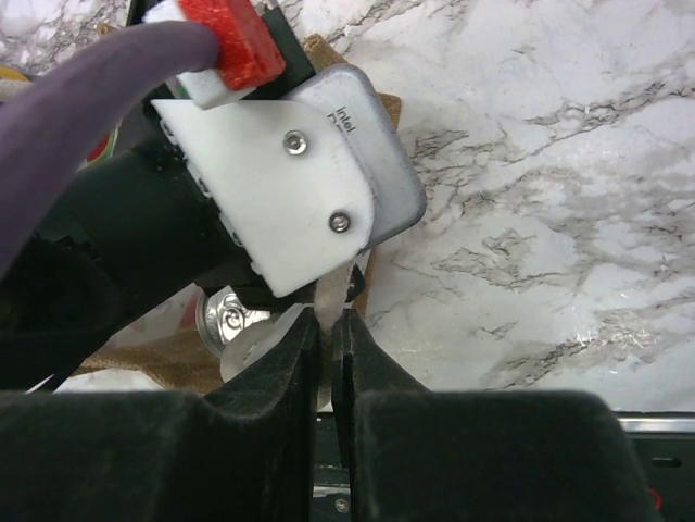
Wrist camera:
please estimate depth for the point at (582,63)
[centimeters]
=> 28.6 centimeters
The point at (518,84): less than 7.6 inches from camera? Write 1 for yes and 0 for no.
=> 0
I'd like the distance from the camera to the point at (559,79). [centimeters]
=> 29.1 centimeters
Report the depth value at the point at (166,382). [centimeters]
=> 25.0 centimeters
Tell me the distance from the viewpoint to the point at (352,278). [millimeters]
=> 158 millimeters
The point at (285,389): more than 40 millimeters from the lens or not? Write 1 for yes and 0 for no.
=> 1
